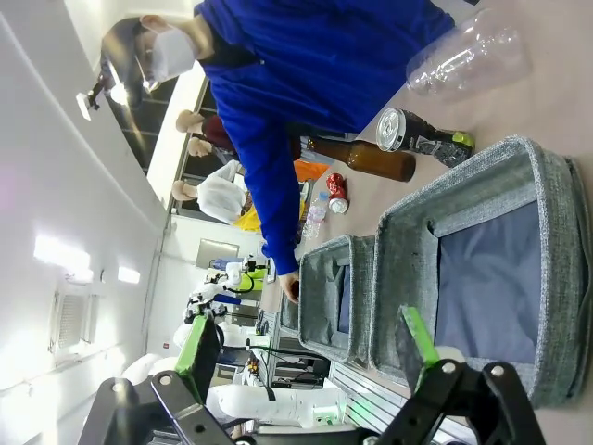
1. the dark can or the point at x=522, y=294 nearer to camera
point at x=522, y=294
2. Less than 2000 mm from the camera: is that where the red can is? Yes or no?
Yes.
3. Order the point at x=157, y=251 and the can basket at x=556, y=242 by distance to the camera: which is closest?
can basket at x=556, y=242
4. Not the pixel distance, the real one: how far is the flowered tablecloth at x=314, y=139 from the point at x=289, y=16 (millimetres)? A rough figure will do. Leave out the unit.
Can't see any flowered tablecloth.
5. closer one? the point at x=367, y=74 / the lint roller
Not found.
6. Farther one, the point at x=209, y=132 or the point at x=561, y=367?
point at x=209, y=132
